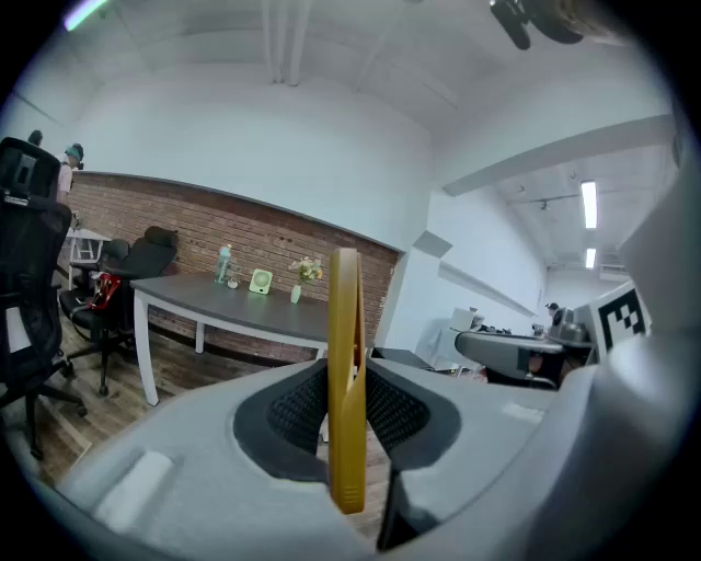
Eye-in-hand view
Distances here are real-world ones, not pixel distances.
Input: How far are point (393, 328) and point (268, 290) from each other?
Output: roughly 1158 mm
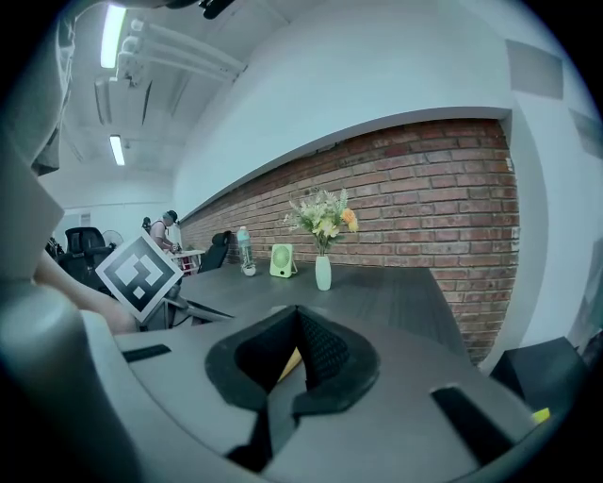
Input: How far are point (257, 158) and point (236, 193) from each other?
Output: roughly 583 mm
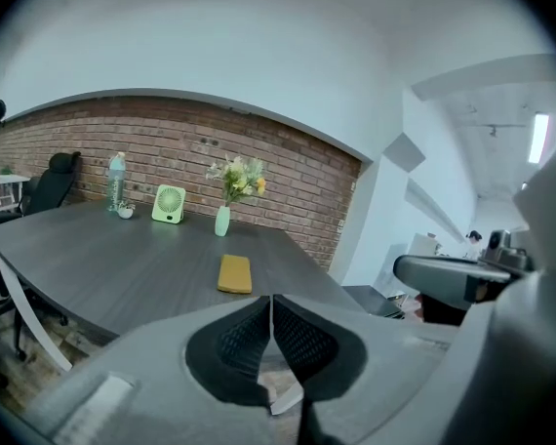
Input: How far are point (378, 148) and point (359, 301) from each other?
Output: roughly 1069 mm
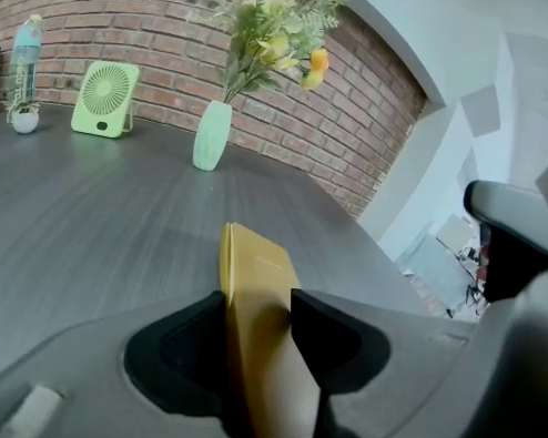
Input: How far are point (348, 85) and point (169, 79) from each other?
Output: roughly 662 mm
